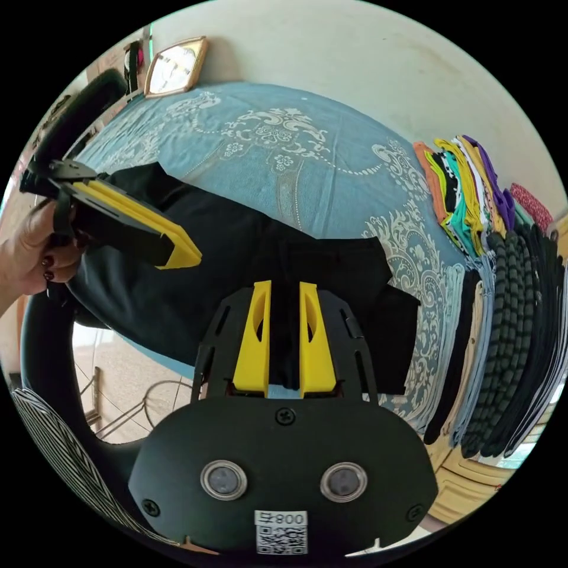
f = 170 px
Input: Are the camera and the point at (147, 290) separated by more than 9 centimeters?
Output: yes
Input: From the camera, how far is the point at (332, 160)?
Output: 29.9 centimeters
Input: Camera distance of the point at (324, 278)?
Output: 22.6 centimeters
